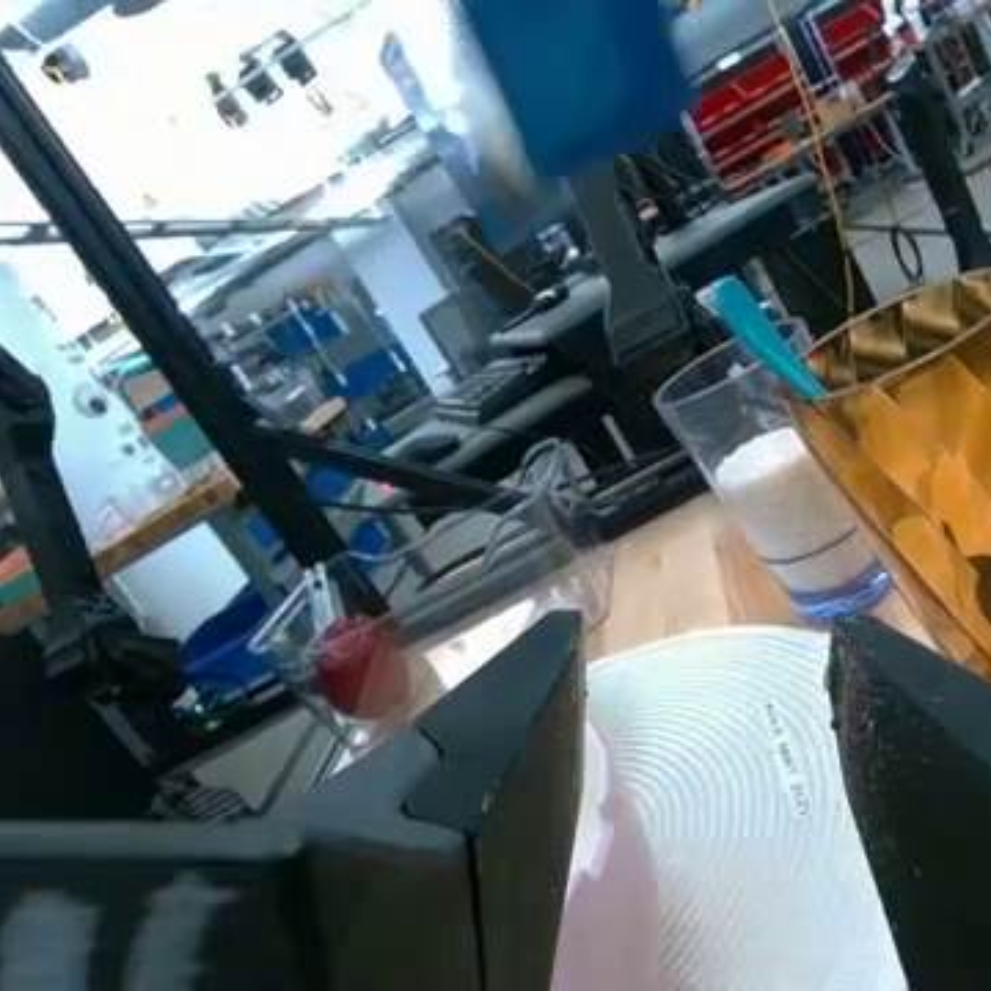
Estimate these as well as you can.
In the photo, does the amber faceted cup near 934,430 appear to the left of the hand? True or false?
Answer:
False.
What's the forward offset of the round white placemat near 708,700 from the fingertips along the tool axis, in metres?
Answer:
Approximately 0.308 m.
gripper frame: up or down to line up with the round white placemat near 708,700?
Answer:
Down.
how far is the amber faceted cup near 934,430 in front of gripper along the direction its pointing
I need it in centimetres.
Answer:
Approximately 17.6 cm.
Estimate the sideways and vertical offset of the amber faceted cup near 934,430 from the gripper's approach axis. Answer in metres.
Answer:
Right by 0.084 m; down by 0.022 m.
